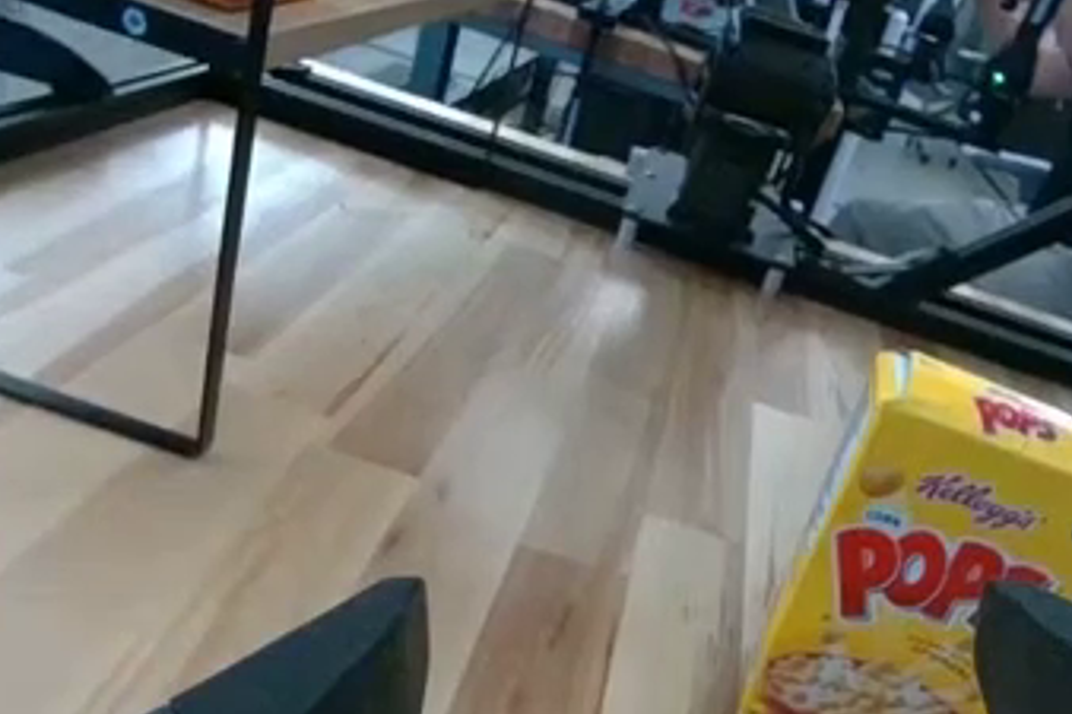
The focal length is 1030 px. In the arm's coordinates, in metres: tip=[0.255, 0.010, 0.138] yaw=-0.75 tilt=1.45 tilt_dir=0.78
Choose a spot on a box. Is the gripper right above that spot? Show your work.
Box: at (978, 499)
Going straight down, the gripper lands: below the picture
Offset right in the picture ~ 0.107 m
Offset up in the picture ~ 0.158 m
Picture right, in the arm's axes = (cos(yaw), sin(yaw)) = (cos(-0.75), sin(-0.75)) = (0.732, -0.682)
Picture up, in the arm's axes = (-sin(yaw), cos(yaw)) = (0.682, 0.732)
Move = offset right * picture right + offset up * picture up = 0.107 * (0.732, -0.682) + 0.158 * (0.682, 0.732) = (0.186, 0.043) m
Target = tip + move = (0.255, 0.010) + (0.186, 0.043) = (0.441, 0.053) m
Length of the move = sqrt(0.186**2 + 0.043**2) = 0.191 m
Lined up (within 0.02 m)? 0.191 >= 0.02, so no
